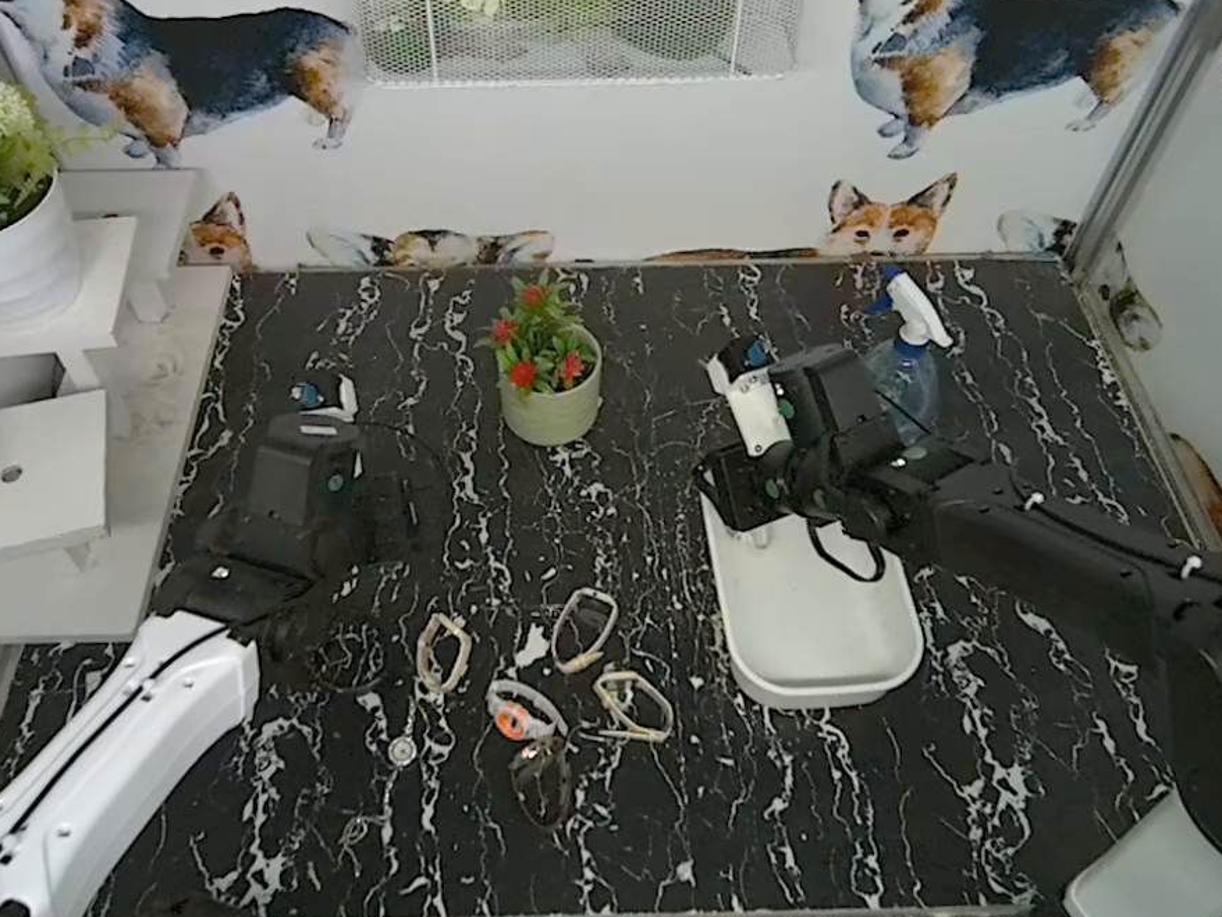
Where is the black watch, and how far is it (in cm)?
(543, 772), 86.7 cm
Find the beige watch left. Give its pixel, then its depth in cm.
(426, 671), 91.5 cm
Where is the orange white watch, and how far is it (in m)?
(519, 714), 0.868 m
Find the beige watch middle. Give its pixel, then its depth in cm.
(582, 628), 94.8 cm
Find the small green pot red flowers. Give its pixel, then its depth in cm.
(549, 359), 100.2 cm
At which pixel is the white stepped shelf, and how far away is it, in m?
(131, 230), 0.959 m
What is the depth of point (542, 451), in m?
1.07
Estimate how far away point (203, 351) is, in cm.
115.1
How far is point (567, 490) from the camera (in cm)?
104.6
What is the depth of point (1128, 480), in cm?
104.9
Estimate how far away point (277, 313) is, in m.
1.21
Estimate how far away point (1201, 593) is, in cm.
50.5
